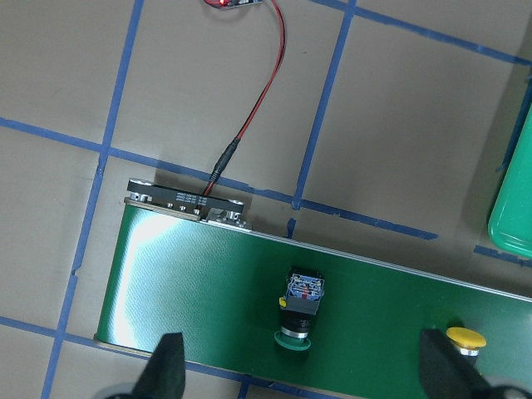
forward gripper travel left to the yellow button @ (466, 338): 24.1cm.
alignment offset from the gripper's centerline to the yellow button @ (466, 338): Right: 19.8cm, then down: 11.8cm.
